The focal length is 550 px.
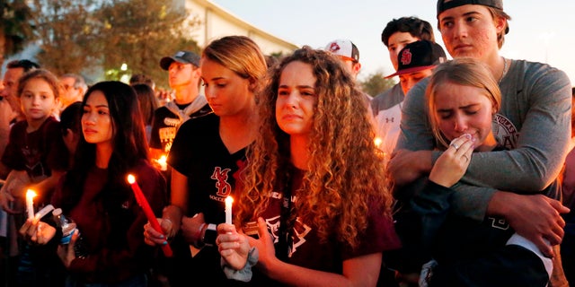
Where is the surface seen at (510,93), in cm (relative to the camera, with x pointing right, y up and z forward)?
(109, 24, 266)

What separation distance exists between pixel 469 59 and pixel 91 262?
2.50 meters

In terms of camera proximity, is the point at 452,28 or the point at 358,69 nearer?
the point at 452,28

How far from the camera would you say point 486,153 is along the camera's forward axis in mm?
2430

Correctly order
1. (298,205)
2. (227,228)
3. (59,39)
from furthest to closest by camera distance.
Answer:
(59,39) → (298,205) → (227,228)

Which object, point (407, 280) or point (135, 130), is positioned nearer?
point (407, 280)

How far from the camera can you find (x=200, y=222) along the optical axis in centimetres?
302

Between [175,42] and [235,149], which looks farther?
[175,42]

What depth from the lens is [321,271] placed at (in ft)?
7.80

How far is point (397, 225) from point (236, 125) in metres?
1.14

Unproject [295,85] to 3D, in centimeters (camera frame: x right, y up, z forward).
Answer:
(3, 26, 247)

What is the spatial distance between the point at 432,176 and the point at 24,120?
14.8ft

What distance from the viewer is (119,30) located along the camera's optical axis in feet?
104

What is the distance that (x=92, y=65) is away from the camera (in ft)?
104

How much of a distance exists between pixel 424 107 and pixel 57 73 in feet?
102

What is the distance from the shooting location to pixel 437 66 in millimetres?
2672

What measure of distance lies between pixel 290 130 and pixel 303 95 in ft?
0.57

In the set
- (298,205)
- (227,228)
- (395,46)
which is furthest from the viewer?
(395,46)

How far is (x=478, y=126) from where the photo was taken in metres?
2.46

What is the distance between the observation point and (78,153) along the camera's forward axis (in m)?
3.87

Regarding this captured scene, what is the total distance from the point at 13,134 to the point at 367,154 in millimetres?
4139

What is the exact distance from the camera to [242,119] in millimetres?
3170

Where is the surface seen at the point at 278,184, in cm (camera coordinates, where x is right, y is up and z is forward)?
(-4, -19, 257)
